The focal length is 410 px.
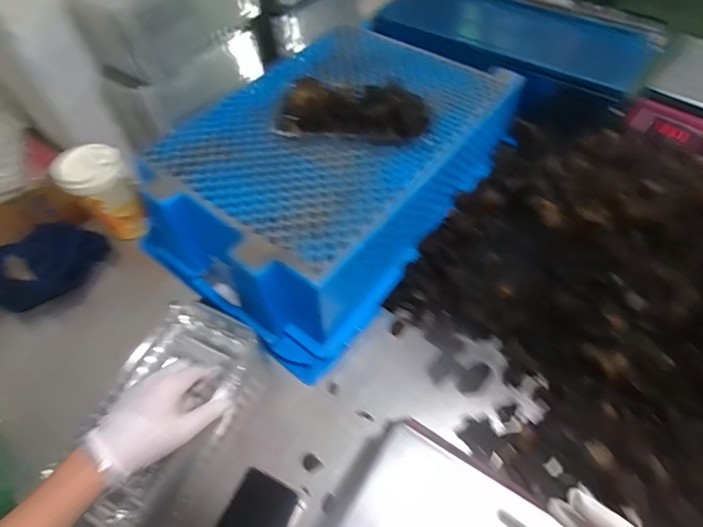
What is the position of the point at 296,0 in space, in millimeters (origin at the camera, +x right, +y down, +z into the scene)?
(-100, -475, 732)

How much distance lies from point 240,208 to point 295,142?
136 millimetres

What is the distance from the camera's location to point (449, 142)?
581 millimetres

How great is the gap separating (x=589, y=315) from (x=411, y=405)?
0.245 meters

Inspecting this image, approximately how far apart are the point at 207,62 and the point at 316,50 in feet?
0.651

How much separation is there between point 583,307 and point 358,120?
388 mm

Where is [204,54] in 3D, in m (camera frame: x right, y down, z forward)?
(-0.238, -0.340, 0.658)

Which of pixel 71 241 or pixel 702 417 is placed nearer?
pixel 702 417

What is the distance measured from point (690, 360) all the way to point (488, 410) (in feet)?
0.735

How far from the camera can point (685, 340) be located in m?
0.440

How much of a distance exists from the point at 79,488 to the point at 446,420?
39.3cm

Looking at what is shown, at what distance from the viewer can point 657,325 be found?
0.457 m

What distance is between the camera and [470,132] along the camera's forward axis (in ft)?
1.972

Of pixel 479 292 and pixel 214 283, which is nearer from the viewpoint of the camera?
pixel 479 292

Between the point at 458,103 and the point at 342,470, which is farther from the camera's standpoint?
the point at 458,103

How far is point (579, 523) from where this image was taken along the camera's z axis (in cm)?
28.6

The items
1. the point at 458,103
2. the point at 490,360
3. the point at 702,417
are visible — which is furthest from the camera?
the point at 458,103

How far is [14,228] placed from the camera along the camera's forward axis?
727mm

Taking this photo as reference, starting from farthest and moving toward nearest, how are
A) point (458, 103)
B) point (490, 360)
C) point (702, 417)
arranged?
point (458, 103), point (490, 360), point (702, 417)

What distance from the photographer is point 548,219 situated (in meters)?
0.518

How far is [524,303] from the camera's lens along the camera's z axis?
1.725ft

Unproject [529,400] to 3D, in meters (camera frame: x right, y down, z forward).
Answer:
(0.232, 0.179, 0.529)

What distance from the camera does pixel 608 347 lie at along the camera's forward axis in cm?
48.7
